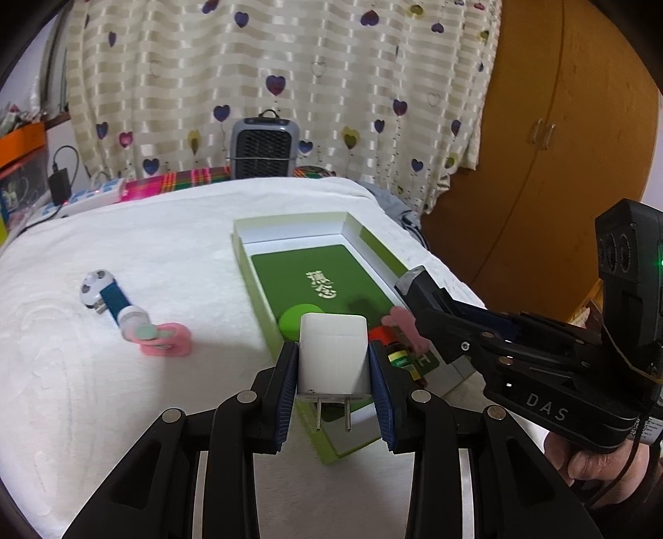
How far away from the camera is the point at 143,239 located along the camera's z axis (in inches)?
10.03

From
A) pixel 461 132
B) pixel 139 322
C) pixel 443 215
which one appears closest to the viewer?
pixel 139 322

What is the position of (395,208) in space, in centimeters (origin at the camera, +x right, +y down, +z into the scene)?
(16.8, -18.7, 62.4)

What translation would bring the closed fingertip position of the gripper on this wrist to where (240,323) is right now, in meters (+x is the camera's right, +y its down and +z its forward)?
(-0.077, 0.001, 0.075)

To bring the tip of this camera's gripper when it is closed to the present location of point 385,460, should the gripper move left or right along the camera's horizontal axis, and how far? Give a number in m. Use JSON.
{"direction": "right", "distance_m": 0.038}

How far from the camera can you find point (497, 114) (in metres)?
0.633

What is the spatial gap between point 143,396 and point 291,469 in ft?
0.387

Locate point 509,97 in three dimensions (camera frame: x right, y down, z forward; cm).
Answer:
(63.4, -65.4, 55.5)

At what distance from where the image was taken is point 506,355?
0.296 feet

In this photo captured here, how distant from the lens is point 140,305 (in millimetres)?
192

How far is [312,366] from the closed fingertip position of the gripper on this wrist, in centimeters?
2.7

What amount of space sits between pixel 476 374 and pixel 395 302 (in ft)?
0.373

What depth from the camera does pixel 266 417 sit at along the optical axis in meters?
0.070

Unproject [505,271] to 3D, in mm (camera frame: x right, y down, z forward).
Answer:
(643, -37, 778)

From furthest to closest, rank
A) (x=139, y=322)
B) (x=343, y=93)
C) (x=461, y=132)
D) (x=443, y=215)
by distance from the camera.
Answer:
(x=443, y=215)
(x=461, y=132)
(x=343, y=93)
(x=139, y=322)

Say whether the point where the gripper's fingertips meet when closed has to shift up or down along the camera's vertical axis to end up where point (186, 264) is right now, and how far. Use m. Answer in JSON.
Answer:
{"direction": "up", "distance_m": 0.053}

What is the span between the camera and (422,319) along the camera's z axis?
145mm

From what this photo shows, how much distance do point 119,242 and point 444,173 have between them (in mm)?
1004

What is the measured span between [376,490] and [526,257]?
88.7cm

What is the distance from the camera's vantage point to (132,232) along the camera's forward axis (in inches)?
10.16

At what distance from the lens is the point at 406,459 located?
0.467 ft

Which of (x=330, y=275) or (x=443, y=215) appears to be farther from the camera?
(x=443, y=215)

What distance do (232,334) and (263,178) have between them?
11.87 inches

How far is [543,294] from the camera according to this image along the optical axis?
64.6 cm

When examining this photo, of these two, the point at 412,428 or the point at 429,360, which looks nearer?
the point at 412,428

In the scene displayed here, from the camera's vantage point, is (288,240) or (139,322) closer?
(139,322)

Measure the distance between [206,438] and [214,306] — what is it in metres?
0.168
